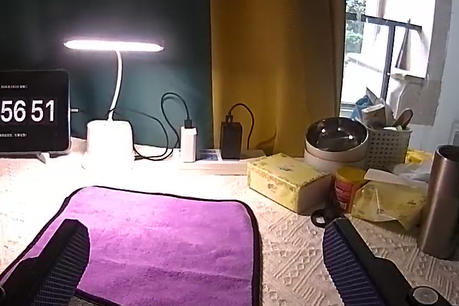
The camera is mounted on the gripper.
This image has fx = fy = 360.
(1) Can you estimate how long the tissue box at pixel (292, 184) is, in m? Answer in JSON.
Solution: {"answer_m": 0.142}
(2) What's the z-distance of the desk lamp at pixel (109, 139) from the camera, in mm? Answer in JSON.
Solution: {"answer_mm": 687}
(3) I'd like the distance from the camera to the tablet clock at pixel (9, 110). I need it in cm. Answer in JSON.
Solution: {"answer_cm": 66.1}
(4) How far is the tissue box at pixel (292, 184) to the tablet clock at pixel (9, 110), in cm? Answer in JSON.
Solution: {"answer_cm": 56.8}
